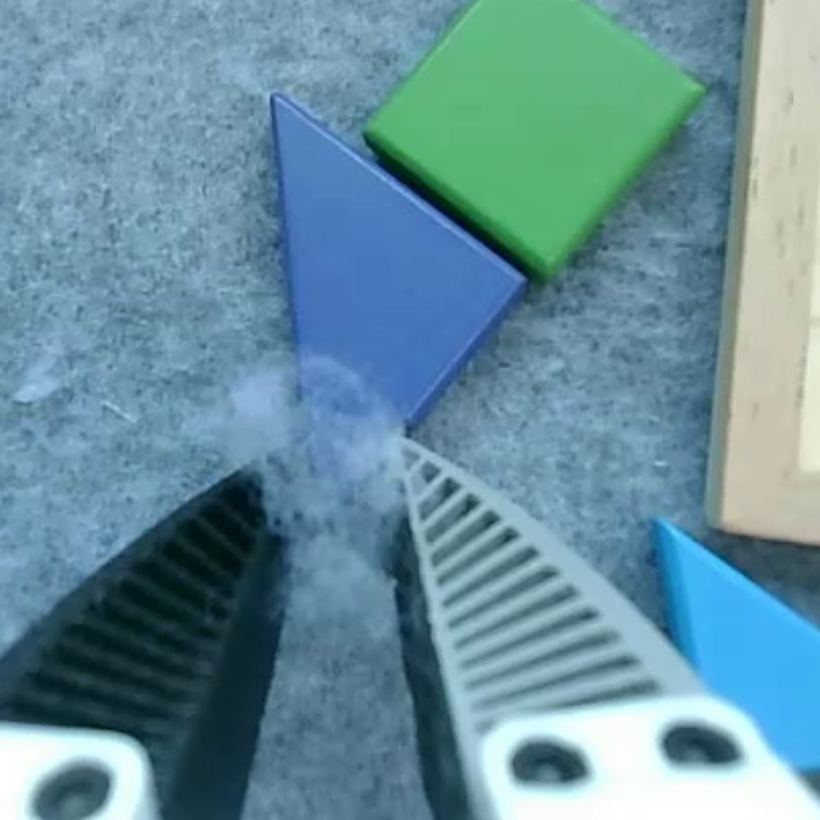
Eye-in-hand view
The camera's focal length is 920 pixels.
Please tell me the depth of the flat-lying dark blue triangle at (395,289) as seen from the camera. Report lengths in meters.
0.128 meters
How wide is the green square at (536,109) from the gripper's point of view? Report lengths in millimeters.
34 millimeters
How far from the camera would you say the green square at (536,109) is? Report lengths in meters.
0.129 meters
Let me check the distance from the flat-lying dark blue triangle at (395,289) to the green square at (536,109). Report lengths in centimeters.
3.2 centimeters
